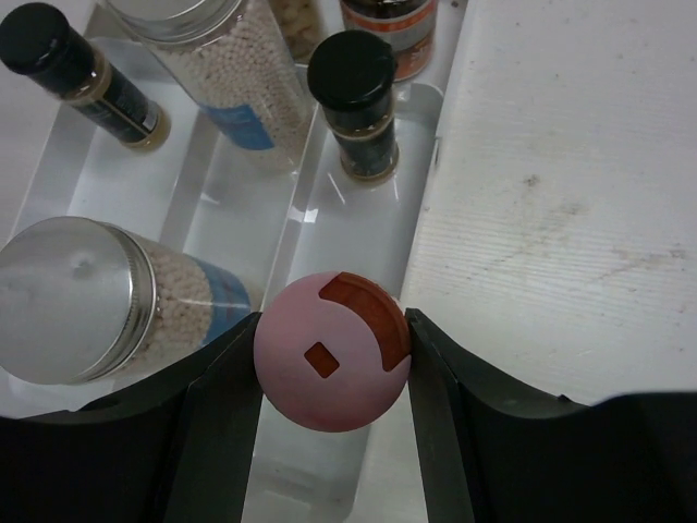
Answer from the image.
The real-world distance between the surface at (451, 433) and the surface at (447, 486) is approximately 0.5 inches.
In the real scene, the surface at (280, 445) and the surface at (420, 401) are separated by 7.4 inches, point to point.
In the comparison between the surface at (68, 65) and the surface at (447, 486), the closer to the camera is the surface at (447, 486).
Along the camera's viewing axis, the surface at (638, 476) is 1.3 inches out.
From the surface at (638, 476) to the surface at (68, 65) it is 11.5 inches.
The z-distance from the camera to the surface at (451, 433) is 3.0 inches.
